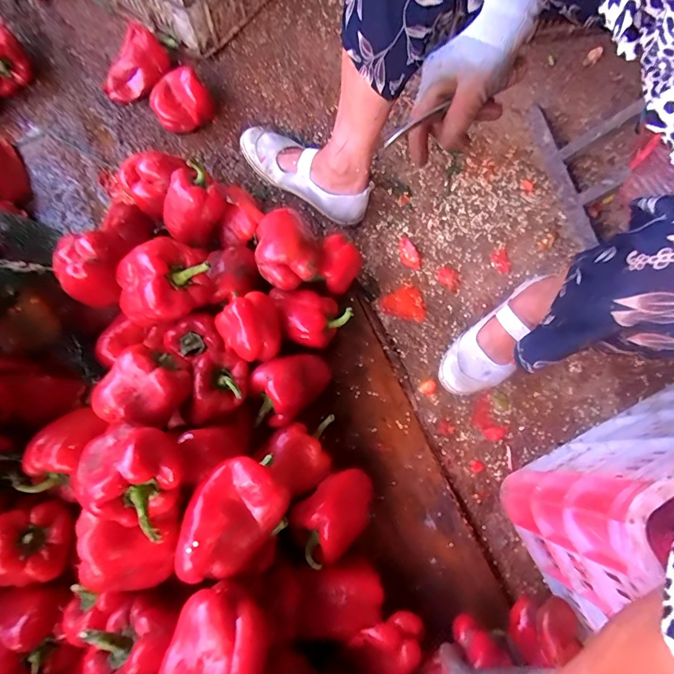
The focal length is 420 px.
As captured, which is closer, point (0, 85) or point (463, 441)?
point (463, 441)

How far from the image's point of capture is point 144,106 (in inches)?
31.96

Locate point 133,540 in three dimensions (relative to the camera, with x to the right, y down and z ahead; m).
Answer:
(-0.201, 0.200, 0.419)

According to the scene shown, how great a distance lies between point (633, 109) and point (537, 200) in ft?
0.573

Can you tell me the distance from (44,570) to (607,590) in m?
0.592

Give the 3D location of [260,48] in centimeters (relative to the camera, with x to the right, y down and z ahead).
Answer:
(-15.2, -57.5, 84.5)

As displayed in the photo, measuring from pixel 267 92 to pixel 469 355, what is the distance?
0.623m

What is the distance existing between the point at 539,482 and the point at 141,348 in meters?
0.511

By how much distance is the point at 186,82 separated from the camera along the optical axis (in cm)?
72.8

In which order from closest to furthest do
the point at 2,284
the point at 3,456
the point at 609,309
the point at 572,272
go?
1. the point at 609,309
2. the point at 572,272
3. the point at 3,456
4. the point at 2,284

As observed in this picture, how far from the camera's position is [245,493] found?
0.435 meters

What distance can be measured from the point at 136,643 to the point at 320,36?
3.265 feet

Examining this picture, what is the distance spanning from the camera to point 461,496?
621 mm

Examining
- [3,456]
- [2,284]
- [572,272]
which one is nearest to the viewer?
[572,272]

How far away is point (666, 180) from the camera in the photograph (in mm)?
522

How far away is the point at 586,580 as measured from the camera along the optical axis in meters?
0.478

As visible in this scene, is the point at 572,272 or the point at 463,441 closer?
the point at 572,272

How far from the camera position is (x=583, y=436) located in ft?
2.047

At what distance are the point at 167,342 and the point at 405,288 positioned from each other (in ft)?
1.227

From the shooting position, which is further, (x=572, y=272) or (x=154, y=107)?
(x=154, y=107)

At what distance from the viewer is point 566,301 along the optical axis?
0.393 m

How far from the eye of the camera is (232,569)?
42.5 centimetres

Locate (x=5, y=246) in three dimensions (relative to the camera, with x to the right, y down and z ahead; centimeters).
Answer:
(-45.8, -12.5, 58.6)
